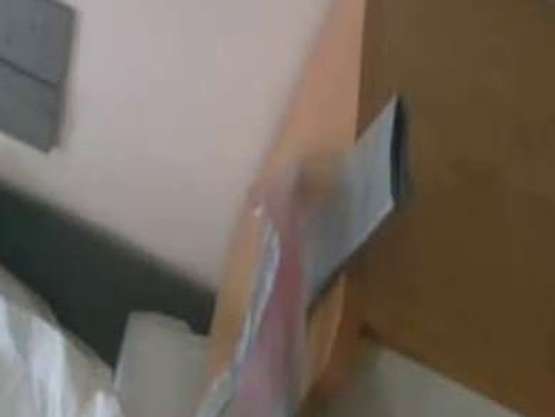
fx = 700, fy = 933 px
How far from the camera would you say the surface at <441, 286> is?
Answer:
approximately 42 centimetres
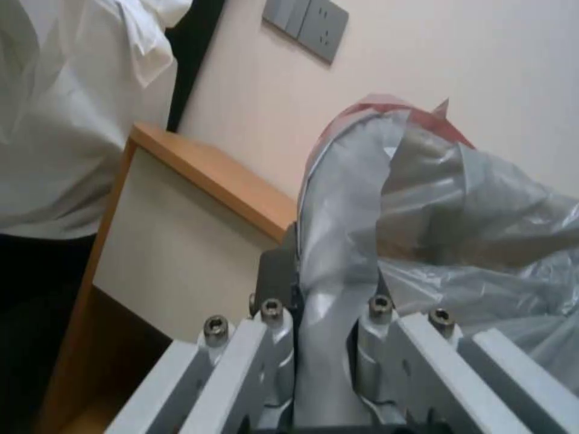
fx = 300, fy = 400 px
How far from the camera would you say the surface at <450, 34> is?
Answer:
approximately 59 centimetres
